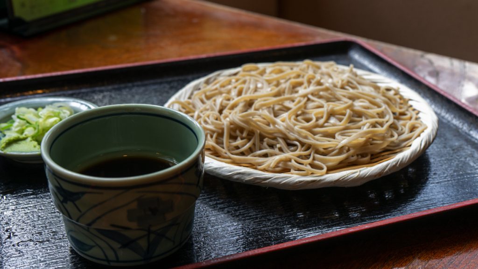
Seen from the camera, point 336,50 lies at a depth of 705 millimeters.
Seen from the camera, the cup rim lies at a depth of 356 millimeters.
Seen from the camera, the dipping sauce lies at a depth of 414 millimeters.
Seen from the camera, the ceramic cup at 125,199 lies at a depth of 360 millimeters.
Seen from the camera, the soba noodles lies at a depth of 530 millimeters.
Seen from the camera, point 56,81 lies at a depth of 616 millimeters.
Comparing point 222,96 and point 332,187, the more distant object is point 222,96.
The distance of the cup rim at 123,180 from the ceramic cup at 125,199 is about 11 millimeters.
